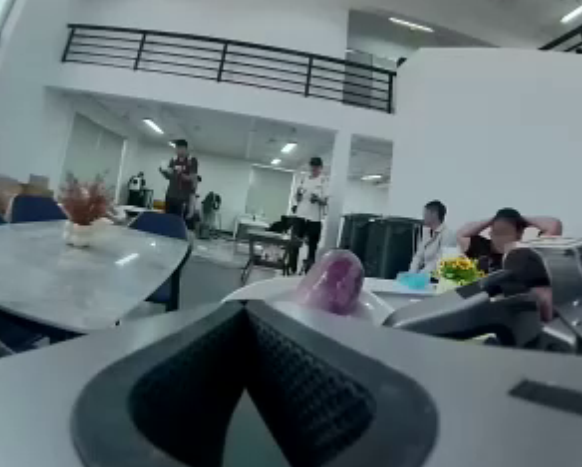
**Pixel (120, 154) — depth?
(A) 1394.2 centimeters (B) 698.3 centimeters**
B

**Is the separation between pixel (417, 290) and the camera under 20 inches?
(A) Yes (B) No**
B

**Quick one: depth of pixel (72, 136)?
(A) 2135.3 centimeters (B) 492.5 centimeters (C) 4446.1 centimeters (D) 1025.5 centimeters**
B

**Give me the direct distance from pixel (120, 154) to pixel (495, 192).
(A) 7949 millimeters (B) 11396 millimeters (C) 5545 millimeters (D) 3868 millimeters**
A

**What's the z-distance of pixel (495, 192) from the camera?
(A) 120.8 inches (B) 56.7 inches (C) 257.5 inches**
A

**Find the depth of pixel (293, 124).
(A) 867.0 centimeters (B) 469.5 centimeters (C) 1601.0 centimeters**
B

